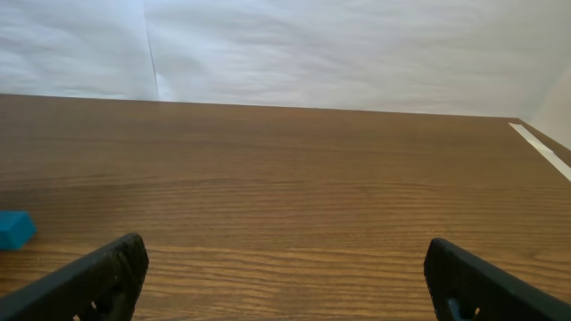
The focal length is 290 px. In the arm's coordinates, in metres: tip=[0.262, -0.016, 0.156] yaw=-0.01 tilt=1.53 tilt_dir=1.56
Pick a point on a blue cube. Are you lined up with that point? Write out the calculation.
Blue cube: pixel (14, 229)
Where the gripper would land, going straight down: below the picture
Offset right in the picture: about -0.258 m
Offset up in the picture: about 0.134 m
Picture right, in the arm's axes = (cos(yaw), sin(yaw)) = (cos(-0.01), sin(-0.01)) = (1.000, -0.010)
Picture up, in the arm's axes = (-sin(yaw), cos(yaw)) = (0.010, 1.000)
Move = offset right * picture right + offset up * picture up = -0.258 * (1.000, -0.010) + 0.134 * (0.010, 1.000) = (-0.257, 0.137) m
Target = tip + move = (0.262, -0.016) + (-0.257, 0.137) = (0.005, 0.121) m
Length of the move = sqrt((-0.257)^2 + 0.137^2) = 0.291 m
Lined up (within 0.02 m)? 0.291 >= 0.02, so no
